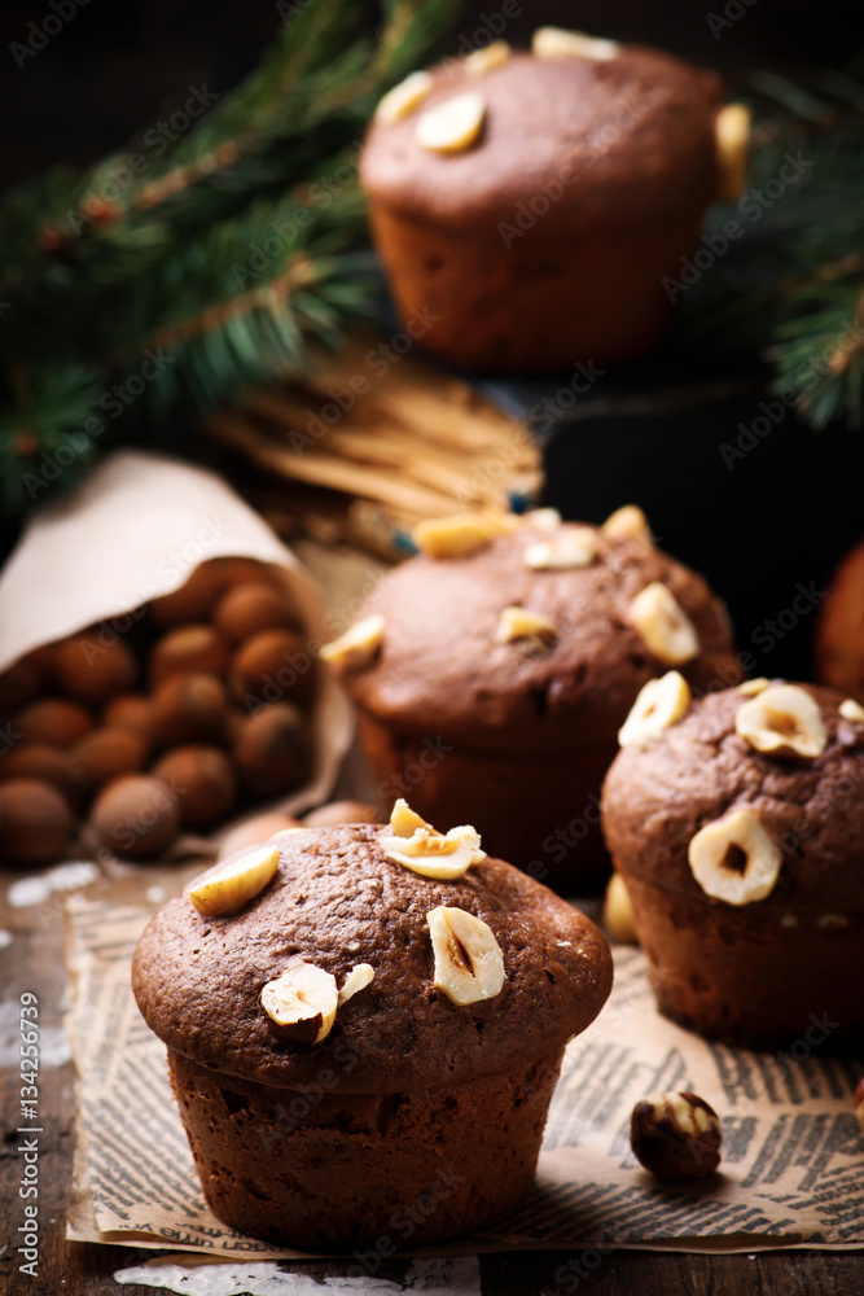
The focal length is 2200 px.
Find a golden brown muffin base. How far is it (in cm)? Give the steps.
Position in the image: (363, 1157)
Endpoints: (196, 1157), (538, 1154)
Size in the image = √((538 - 196)² + (1157 - 1154)²) = 342 px
Actual size ≈ 5.1 cm
Distance = focal length × actual size / size in the image = 2200 × 5.1 / 342 = 32.8 cm
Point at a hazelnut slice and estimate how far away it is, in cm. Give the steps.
Position in the image: (461, 533)
Endpoints: (415, 542), (518, 522)
Size in the image = √((518 - 415)² + (542 - 522)²) = 105 px
Actual size ≈ 2.1 cm
Distance = focal length × actual size / size in the image = 2200 × 2.1 / 105 = 44.0 cm
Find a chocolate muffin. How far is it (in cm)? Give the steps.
Position in the image: (365, 1029)
Endpoints: (183, 1111), (599, 932)
Size in the image = √((599 - 183)² + (1111 - 932)²) = 453 px
Actual size ≈ 6.7 cm
Distance = focal length × actual size / size in the image = 2200 × 6.7 / 453 = 32.5 cm
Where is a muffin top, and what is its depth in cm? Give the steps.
Position in the image: (389, 937)
Endpoints: (132, 972), (610, 972)
Size in the image = 610 - 132 = 478 px
Actual size ≈ 7.0 cm
Distance = focal length × actual size / size in the image = 2200 × 7.0 / 478 = 32.2 cm
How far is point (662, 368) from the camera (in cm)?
48.7
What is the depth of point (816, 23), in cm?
61.4
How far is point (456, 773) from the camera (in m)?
0.43
